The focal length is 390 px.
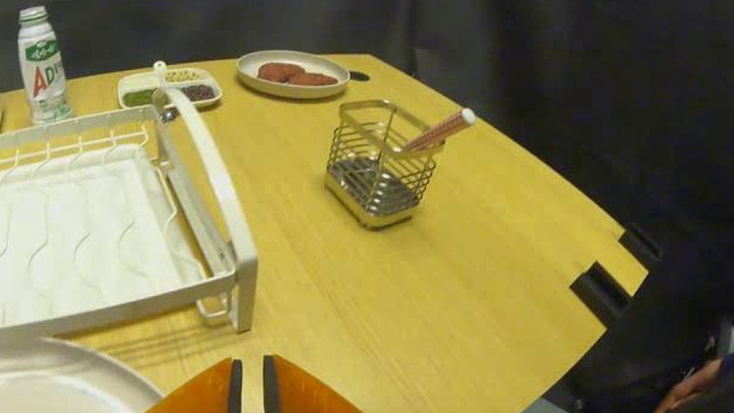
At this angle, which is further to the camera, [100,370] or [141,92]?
[141,92]

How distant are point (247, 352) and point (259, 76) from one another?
55.2cm

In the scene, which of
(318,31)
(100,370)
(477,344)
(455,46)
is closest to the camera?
(100,370)

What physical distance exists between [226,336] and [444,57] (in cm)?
113.4

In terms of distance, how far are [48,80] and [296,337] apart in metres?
0.45

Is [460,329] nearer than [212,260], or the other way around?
[212,260]

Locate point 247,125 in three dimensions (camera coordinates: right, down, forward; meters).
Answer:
(-0.158, -0.127, 0.507)

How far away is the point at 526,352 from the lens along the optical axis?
30.1 centimetres

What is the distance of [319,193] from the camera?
0.41m

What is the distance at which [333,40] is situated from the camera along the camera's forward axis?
1.00 m

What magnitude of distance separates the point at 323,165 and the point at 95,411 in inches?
14.50

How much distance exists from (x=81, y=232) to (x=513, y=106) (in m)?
1.09

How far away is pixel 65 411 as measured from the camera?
15.2cm

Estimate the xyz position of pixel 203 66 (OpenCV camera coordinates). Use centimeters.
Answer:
(-30.0, -31.6, 67.2)

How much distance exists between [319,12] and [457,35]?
42.1 cm

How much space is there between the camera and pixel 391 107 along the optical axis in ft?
1.29

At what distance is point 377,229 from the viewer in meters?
0.38

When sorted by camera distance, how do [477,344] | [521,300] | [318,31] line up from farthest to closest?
[318,31]
[521,300]
[477,344]

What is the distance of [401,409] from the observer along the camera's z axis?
0.784 feet

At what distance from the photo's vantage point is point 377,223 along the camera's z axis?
371 mm

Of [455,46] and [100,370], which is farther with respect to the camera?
[455,46]

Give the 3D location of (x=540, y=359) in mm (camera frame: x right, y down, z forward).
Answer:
(162, 146, 298)

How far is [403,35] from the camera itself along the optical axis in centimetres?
115.4
